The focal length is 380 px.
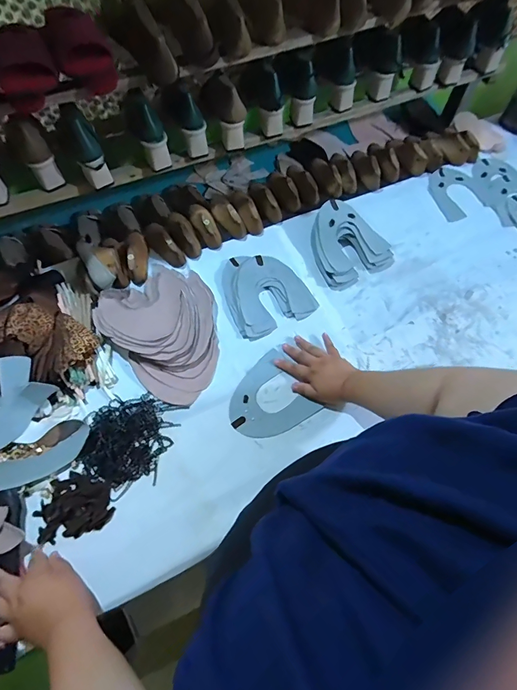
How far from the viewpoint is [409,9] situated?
757 mm

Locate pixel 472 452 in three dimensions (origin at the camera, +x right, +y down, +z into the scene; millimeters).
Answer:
(141, 71, 251)

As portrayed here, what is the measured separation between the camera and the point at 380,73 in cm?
91.7

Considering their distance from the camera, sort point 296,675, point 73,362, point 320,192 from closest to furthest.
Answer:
1. point 296,675
2. point 73,362
3. point 320,192

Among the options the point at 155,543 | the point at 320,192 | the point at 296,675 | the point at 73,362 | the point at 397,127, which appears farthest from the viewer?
the point at 397,127

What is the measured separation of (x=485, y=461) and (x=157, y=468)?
1.846 ft

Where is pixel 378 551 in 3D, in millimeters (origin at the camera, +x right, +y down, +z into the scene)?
(75, 128, 236)

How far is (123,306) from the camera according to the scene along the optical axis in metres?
0.795

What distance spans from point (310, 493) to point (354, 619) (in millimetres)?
99

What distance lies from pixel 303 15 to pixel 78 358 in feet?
2.616

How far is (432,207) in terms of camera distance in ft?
3.133

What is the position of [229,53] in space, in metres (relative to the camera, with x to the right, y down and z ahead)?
(-0.053, -0.540, 0.706)

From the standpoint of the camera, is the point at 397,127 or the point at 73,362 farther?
the point at 397,127

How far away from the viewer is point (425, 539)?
22.3 centimetres

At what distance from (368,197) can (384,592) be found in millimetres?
895

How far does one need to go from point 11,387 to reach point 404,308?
794 mm

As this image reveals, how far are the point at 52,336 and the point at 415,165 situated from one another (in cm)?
96.3

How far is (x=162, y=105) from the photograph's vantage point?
0.890 meters

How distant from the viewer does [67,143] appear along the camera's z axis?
76.1 cm

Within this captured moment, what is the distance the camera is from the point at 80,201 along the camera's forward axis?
112.4 cm

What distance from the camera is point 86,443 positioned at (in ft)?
2.252

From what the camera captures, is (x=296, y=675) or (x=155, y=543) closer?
(x=296, y=675)

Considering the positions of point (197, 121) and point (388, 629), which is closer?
point (388, 629)
